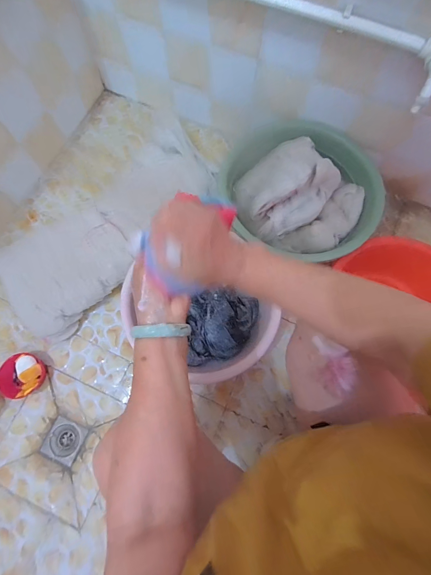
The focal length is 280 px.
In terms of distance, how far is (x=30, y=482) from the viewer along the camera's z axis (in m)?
0.702

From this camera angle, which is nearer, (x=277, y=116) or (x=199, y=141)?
(x=277, y=116)

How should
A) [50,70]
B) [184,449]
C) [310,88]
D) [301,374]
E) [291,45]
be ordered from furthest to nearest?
[50,70] > [310,88] > [291,45] > [301,374] > [184,449]

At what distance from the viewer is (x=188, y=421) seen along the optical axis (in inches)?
12.36

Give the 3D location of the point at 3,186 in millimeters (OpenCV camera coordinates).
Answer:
(-643, -306, 816)

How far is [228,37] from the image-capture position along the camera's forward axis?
0.707 metres

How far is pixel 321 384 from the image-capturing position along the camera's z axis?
39.3 centimetres

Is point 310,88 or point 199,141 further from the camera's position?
point 199,141

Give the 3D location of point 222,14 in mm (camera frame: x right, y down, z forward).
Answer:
(17, -673, 670)

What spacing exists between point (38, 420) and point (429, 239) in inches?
52.69

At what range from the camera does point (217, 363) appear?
0.740 meters

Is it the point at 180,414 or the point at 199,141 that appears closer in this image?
the point at 180,414

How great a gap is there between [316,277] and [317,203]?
1.750 ft

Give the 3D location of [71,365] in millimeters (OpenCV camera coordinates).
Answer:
(-411, 223, 781)

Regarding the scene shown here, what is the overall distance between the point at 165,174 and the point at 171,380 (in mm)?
717

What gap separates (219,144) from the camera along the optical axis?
0.996 metres

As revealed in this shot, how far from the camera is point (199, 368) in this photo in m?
0.732

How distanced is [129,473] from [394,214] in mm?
1022

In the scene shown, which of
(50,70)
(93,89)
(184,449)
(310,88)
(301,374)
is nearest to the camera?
(184,449)

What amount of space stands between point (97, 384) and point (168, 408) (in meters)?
0.562

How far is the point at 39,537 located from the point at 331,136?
1320 mm

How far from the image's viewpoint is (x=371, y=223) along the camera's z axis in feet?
2.468

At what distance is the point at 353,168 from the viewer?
0.839m
